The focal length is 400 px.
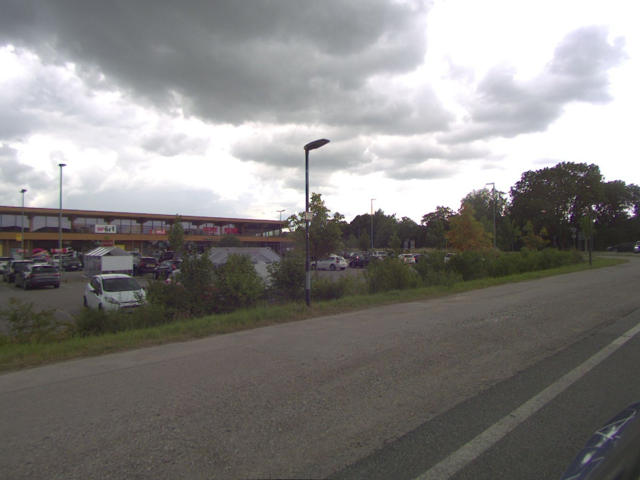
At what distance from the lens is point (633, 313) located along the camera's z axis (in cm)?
835

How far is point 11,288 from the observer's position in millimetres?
22481

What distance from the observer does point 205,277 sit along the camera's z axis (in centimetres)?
1305

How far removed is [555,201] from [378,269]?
77524 mm

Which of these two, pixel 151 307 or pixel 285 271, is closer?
pixel 151 307

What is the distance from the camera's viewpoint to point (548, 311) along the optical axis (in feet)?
29.9

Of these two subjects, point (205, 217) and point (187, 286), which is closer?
point (187, 286)

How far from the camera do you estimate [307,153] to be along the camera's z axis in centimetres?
998

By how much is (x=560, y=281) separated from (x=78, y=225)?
68.4 m

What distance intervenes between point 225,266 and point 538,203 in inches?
3031

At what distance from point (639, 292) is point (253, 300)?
11174 millimetres

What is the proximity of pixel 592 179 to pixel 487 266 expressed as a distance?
70286mm

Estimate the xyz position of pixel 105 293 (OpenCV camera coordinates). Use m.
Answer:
(-7.65, 1.84, 13.56)

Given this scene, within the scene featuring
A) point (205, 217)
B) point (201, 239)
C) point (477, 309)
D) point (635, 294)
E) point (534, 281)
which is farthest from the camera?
point (205, 217)

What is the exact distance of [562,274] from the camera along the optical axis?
2013cm

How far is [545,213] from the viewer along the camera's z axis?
75222 millimetres

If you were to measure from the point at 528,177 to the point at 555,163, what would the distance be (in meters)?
5.03

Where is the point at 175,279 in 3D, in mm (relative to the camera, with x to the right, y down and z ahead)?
(-4306, 1132, 11517)

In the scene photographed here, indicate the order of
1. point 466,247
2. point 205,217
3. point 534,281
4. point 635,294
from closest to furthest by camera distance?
point 635,294, point 534,281, point 466,247, point 205,217

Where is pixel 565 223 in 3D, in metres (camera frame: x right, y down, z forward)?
(42.82, -2.78, 73.28)

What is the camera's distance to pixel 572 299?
11.0 meters

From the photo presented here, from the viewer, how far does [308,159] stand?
33.2 feet
